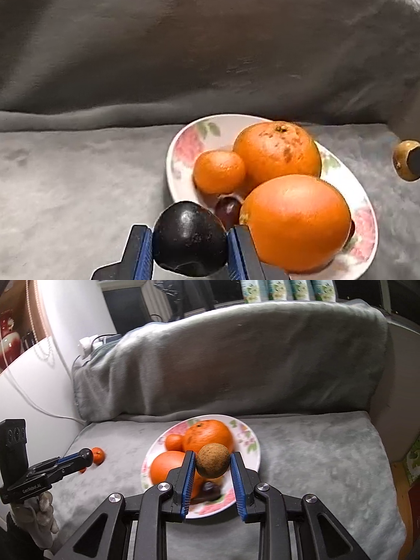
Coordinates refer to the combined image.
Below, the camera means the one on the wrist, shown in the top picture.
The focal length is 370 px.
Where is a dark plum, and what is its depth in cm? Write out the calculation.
Position in the image: (189, 239)
Opposite edges: (152, 239), (227, 239)
Size in pixels = 227 − 152 = 75 px
Real size ≈ 2.5 cm
Depth = focal length × real size ÷ size in pixels = 370 × 2.5 ÷ 75 = 12.3 cm
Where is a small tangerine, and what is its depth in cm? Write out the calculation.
Position in the image: (219, 172)
Opposite edges: (192, 178), (245, 167)
Size in pixels = √((245 − 192)² + (178 − 167)²) = 54 px
Real size ≈ 3.8 cm
Depth = focal length × real size ÷ size in pixels = 370 × 3.8 ÷ 54 = 26.0 cm
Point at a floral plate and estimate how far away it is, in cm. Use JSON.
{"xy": [363, 223], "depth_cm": 27.9}
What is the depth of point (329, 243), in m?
0.214
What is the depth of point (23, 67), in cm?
27.2
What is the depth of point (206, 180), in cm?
25.9
